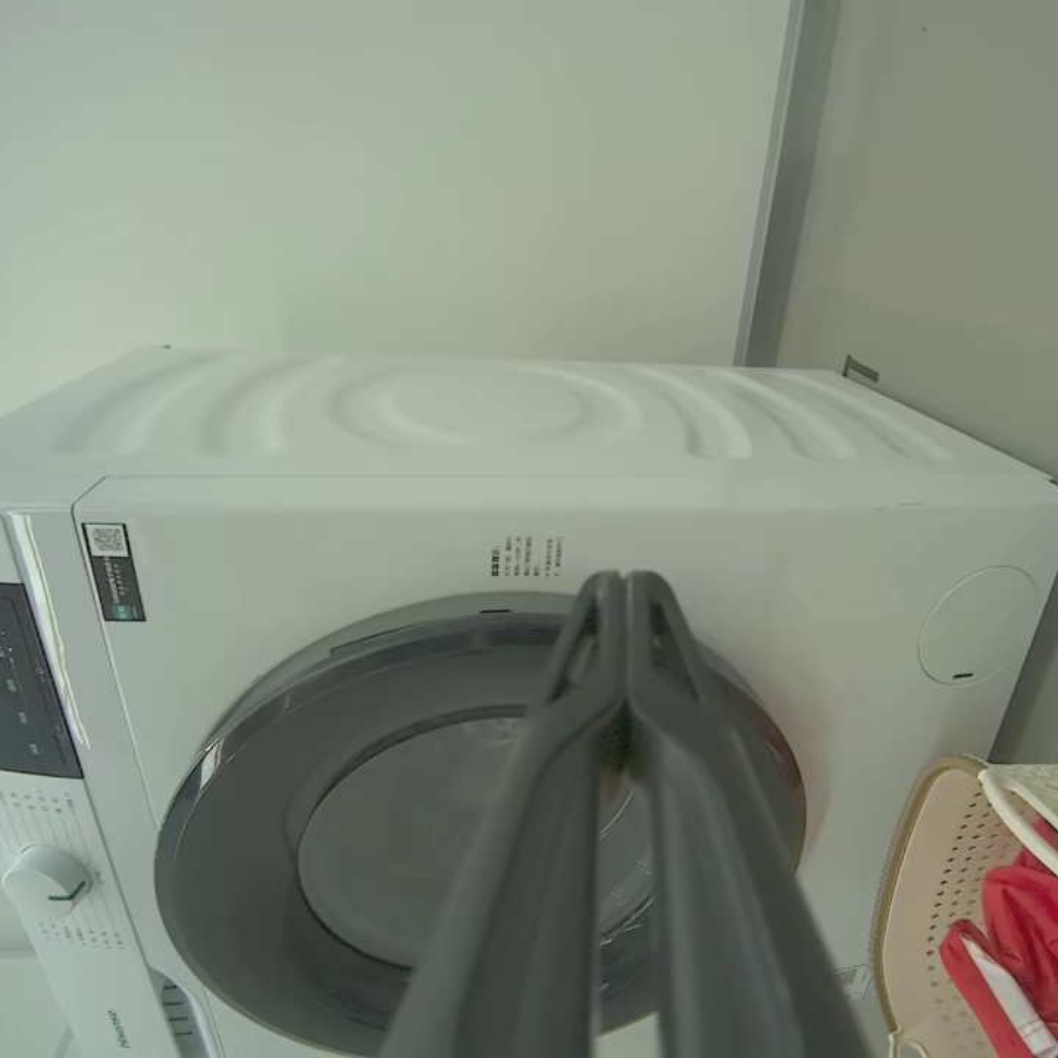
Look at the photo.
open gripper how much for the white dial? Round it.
4 cm
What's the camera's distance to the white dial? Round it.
43 cm
